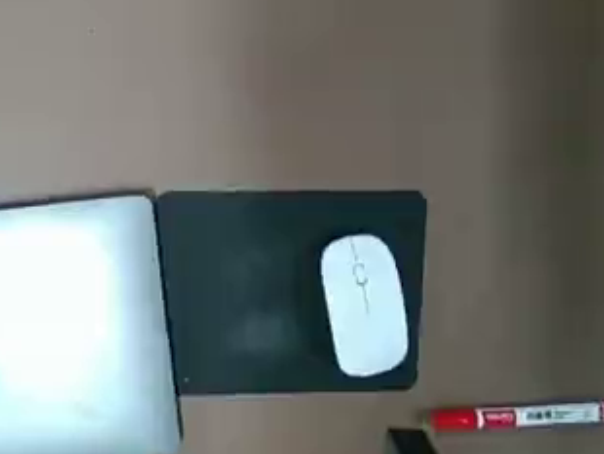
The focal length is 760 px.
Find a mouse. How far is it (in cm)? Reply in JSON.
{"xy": [363, 289], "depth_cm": 56.8}
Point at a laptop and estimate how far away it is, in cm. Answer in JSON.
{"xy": [6, 328], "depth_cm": 57.5}
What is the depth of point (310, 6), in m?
0.556
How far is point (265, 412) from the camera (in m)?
0.609
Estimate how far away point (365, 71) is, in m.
0.567
